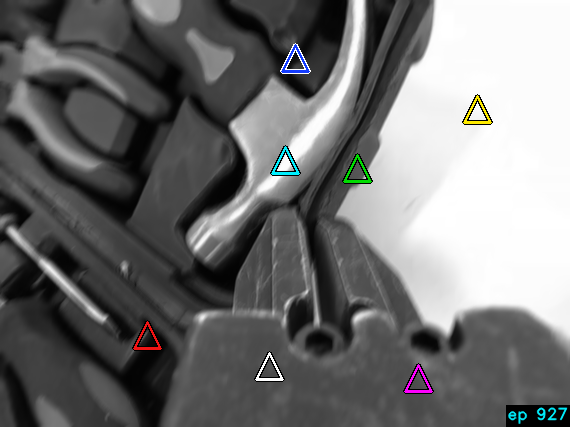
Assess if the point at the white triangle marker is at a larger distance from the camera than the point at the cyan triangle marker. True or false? False.
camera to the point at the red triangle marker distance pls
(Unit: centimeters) It's roughly 13.4 centimeters from the lens.
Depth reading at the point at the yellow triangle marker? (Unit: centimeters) The depth is 15.4 centimeters.
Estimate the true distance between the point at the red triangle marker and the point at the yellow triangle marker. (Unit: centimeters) I'd say 16.6 centimeters.
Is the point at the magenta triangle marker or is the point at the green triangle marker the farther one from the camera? The point at the green triangle marker is further.
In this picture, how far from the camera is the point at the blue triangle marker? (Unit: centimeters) Roughly 10.4 centimeters.
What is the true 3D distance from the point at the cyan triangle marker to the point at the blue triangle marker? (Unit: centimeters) Just about 3.1 centimeters.
